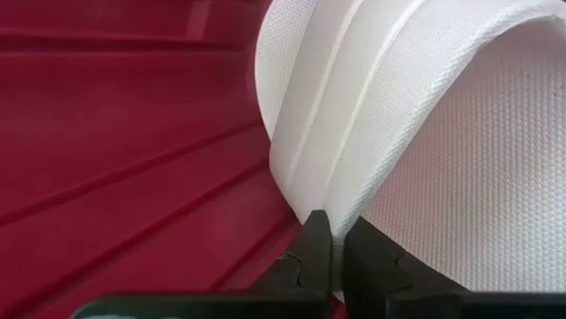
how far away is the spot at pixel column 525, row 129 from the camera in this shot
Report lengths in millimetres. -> 117 millimetres.
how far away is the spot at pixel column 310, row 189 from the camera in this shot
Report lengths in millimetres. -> 110 millimetres.
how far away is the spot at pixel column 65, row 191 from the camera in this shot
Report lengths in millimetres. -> 124 millimetres.
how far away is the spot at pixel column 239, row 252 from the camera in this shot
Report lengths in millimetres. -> 142 millimetres.
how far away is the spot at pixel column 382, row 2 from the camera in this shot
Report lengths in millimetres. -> 96 millimetres.
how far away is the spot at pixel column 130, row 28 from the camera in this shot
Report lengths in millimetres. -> 151 millimetres.
